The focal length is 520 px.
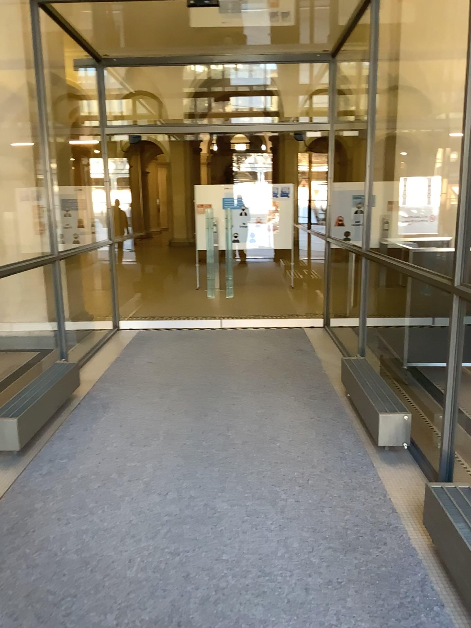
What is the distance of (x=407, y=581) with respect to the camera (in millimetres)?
2162

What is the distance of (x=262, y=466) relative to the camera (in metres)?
3.13

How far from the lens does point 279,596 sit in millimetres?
2098

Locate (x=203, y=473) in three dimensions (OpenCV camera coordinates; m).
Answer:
(-0.18, 0.98, 3.06)

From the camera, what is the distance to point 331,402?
4.12 metres

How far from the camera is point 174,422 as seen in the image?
379cm

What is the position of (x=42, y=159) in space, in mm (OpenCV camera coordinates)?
(-1665, -1275, 4492)

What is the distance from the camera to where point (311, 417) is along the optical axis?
3836 mm

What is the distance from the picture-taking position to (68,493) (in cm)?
286

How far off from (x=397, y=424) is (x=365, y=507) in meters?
0.67

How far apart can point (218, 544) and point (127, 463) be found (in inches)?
38.2

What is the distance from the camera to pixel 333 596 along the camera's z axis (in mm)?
2094

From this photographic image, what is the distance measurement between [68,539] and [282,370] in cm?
277

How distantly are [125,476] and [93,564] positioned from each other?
75cm

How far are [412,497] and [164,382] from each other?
244 cm

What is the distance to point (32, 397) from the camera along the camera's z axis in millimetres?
3582

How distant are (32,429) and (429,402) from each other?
259cm

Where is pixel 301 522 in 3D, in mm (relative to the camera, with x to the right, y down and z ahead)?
(332, 1063, 2566)
